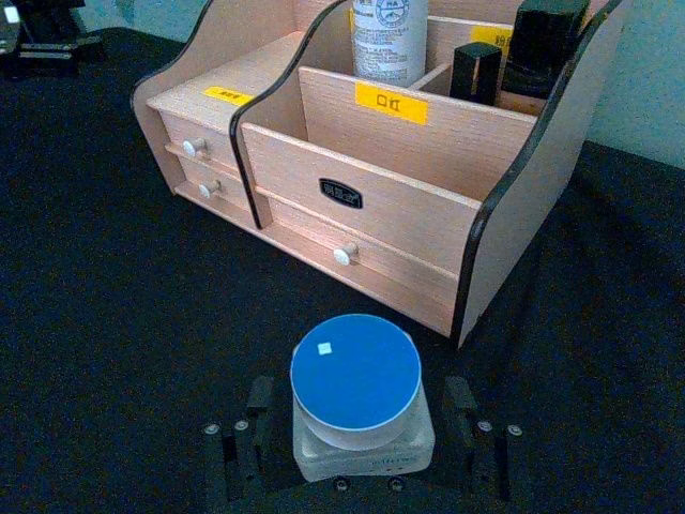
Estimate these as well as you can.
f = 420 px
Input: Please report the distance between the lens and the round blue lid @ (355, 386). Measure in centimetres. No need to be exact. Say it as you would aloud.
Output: Seventeen centimetres.
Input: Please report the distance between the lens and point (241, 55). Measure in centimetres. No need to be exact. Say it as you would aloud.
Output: Thirty-seven centimetres.
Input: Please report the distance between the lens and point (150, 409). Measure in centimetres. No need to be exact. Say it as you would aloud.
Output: Twenty-three centimetres.
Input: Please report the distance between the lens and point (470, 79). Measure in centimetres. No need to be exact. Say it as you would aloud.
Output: Twenty-three centimetres.
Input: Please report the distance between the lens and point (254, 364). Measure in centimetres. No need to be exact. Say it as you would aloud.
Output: Twenty-five centimetres.
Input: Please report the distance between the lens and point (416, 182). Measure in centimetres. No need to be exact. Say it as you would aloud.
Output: Twenty centimetres.
